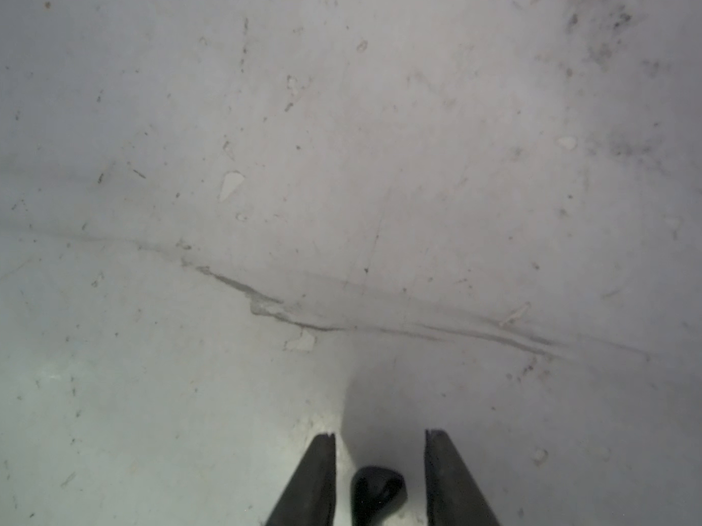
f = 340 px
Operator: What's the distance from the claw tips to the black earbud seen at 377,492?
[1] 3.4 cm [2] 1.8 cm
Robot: 2
